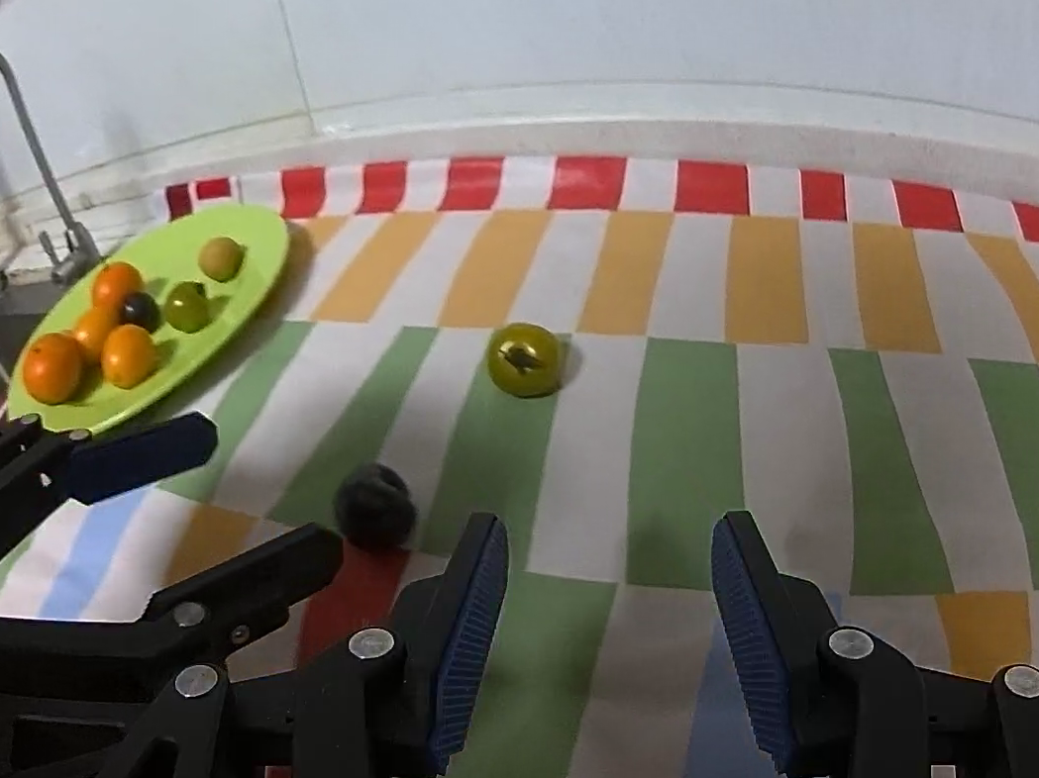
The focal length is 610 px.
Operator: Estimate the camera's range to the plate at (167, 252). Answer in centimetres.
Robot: 34.5
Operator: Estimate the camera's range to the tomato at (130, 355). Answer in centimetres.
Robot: 24.1
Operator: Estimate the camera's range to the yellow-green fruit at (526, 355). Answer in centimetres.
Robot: 22.6
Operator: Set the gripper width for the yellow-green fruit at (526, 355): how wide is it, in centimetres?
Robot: 2.9
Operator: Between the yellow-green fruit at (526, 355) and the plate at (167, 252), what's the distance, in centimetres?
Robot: 31.6
